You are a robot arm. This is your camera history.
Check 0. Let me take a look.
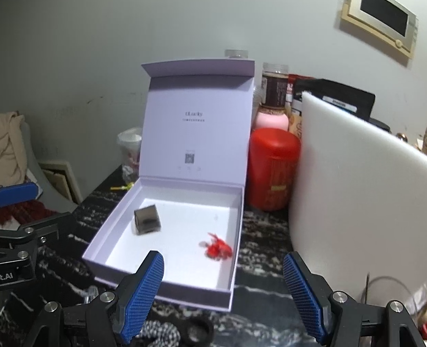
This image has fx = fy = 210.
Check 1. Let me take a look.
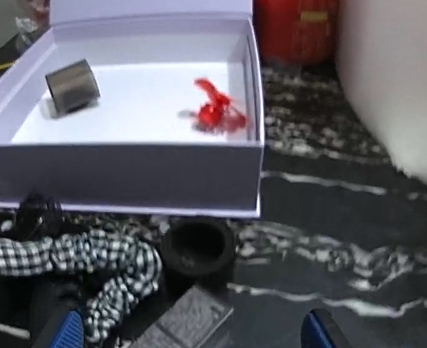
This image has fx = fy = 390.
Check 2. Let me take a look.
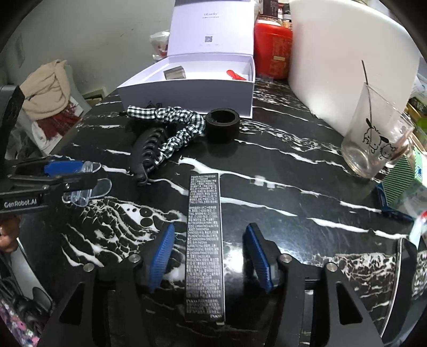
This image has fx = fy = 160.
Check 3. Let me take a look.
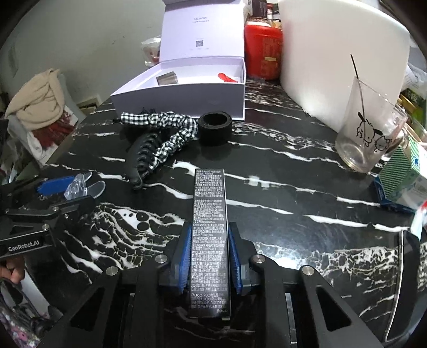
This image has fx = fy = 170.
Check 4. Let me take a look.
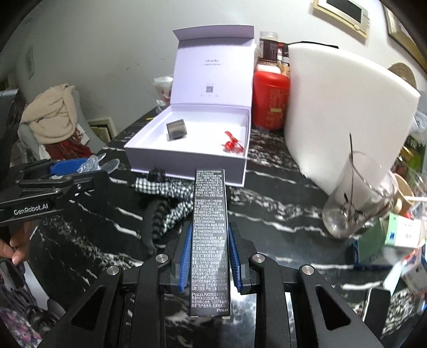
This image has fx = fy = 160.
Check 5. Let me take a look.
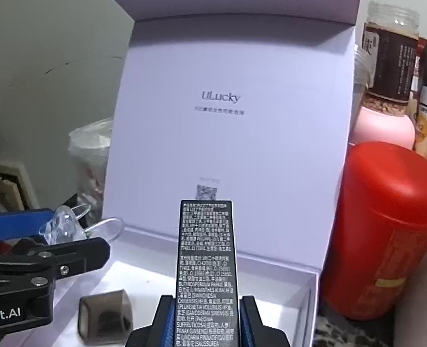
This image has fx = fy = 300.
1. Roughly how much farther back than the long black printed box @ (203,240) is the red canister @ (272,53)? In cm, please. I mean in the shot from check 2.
Around 17.4 cm
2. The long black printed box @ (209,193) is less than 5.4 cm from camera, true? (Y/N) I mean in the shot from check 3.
N
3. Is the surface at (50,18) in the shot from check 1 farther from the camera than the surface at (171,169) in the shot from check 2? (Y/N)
Y
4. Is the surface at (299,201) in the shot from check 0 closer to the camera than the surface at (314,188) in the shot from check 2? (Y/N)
N
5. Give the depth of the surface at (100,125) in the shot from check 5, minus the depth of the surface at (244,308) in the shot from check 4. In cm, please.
20.0 cm
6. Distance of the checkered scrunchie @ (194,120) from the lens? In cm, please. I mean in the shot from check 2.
Around 17.5 cm
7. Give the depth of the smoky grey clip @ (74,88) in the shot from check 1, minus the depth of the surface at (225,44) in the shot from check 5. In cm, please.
7.0 cm
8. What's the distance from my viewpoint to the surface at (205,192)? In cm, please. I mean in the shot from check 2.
Around 13.2 cm
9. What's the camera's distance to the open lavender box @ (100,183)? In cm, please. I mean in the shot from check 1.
Around 24.5 cm
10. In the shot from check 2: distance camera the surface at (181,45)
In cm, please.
Around 31.7 cm
